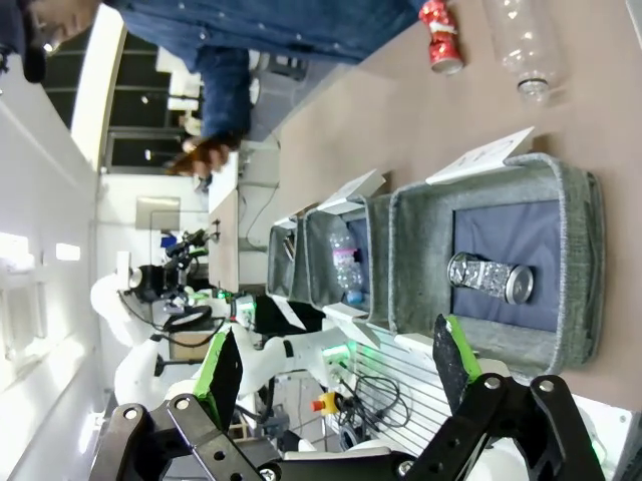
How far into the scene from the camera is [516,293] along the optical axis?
0.39 metres

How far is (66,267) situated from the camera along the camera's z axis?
11.878 ft

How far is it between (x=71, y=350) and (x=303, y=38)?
14.528ft

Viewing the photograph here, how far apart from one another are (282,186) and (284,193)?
0.146ft

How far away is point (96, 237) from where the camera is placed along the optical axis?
203.11 inches

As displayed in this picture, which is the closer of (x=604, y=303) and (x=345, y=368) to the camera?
(x=604, y=303)

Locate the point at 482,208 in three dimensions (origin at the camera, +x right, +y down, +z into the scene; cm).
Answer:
(22.8, -5.5, 48.5)

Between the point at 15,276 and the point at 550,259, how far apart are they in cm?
329.7

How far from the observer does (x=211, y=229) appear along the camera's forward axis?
270.7cm

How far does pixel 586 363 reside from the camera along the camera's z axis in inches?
12.95

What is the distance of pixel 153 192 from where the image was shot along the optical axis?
5597 millimetres

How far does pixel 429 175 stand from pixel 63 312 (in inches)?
168.53

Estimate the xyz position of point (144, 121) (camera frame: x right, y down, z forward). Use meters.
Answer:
(-2.964, -2.119, 5.428)

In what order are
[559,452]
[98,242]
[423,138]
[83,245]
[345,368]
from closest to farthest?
[559,452]
[423,138]
[345,368]
[83,245]
[98,242]

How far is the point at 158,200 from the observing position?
565.0 cm

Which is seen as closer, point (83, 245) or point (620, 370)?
point (620, 370)

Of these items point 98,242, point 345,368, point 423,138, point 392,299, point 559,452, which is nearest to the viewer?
point 559,452

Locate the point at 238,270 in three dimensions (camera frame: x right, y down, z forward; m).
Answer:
(-0.499, 0.135, 2.164)

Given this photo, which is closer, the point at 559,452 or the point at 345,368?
the point at 559,452

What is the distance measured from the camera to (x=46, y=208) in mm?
2947

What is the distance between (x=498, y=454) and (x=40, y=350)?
12.093 feet

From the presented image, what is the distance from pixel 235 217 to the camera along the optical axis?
2194mm

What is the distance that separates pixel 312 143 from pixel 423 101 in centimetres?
49.6
